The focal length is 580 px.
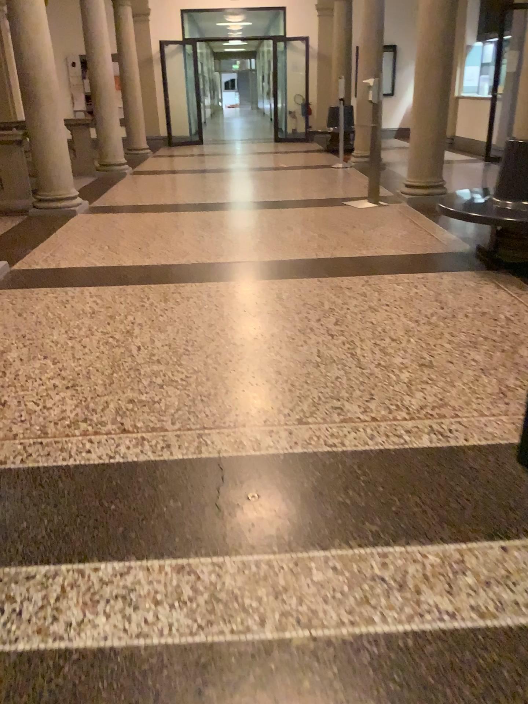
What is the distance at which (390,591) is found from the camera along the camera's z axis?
1.58 m

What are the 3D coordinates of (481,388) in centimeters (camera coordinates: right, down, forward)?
(97, 19, 261)

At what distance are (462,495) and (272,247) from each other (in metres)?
3.24

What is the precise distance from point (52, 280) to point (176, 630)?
3297mm

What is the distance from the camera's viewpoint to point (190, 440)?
7.50 ft

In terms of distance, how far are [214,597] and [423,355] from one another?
1.75 m

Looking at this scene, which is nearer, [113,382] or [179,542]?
[179,542]

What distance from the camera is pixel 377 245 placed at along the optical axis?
485cm

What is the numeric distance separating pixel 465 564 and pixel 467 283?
2.63m

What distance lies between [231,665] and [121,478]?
85 cm

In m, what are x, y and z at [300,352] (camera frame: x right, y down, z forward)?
(0.19, 0.04, 2.99)

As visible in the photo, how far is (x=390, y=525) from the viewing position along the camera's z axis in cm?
181

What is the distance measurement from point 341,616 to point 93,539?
79 centimetres

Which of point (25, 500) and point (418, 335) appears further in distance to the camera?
point (418, 335)

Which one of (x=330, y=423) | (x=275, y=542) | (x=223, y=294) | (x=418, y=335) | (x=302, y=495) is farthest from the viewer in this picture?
(x=223, y=294)

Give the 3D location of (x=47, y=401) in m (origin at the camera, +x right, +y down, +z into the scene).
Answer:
(-0.96, 0.25, 2.60)

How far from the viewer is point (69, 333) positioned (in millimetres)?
3340

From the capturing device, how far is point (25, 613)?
154 cm

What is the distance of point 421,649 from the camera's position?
141cm

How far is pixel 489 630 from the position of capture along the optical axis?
146cm

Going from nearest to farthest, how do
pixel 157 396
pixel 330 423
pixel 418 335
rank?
1. pixel 330 423
2. pixel 157 396
3. pixel 418 335

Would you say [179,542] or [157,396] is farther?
[157,396]

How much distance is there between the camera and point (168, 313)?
3568 mm
